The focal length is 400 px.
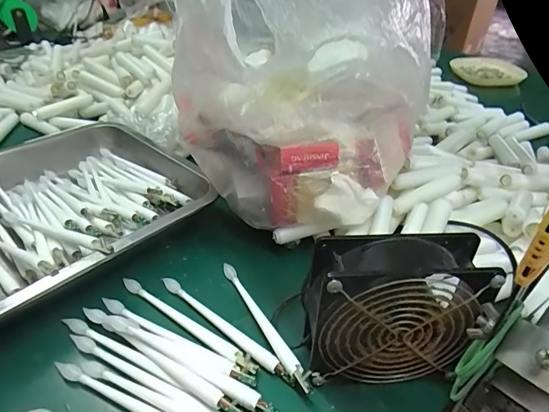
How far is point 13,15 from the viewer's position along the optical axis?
79.4 cm

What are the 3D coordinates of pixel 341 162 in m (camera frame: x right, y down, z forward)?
(0.061, -0.040, 0.363)

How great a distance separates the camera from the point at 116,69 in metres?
0.648

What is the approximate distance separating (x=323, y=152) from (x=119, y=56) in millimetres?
431

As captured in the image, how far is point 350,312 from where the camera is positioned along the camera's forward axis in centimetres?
25.9

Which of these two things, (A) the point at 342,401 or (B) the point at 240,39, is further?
(B) the point at 240,39

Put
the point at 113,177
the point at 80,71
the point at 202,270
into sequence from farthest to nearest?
the point at 80,71
the point at 113,177
the point at 202,270

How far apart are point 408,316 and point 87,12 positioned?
95.0 cm

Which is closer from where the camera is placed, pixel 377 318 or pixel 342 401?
pixel 377 318

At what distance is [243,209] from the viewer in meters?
0.408

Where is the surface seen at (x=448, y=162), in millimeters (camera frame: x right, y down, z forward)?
(197, -49, 452)

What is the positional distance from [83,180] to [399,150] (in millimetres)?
375

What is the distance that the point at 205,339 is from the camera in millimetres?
330

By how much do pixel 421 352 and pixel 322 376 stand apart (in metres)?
0.076

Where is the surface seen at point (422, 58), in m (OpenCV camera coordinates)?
(0.141, -0.140, 0.380)

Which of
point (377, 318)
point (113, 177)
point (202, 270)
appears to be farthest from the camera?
point (113, 177)

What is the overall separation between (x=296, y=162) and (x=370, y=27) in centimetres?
12.4

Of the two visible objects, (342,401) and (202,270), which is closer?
(342,401)

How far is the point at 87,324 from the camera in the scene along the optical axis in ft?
1.108

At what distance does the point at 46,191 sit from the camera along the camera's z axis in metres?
0.460

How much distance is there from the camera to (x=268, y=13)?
9.99 inches

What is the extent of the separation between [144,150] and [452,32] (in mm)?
2302

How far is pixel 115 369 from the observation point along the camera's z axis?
12.17 inches
